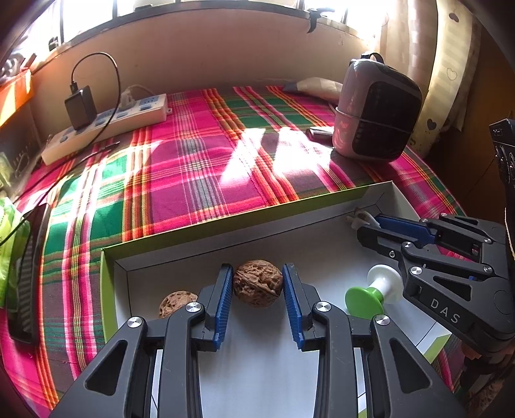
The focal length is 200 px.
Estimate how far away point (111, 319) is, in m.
0.076
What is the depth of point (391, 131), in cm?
18.3
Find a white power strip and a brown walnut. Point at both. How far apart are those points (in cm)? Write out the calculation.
White power strip: at (122, 125), depth ~ 22.2 cm
Brown walnut: at (257, 283), depth ~ 10.3 cm
Difference in the image plane ~ 26.6 cm
Depth difference = 22.2 - 10.3 = 11.9 cm
Straight-line distance = sqrt(difference in the image plane**2 + depth difference**2) = sqrt(26.6**2 + 11.9**2) = 29.1 cm
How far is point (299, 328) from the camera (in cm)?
6.7
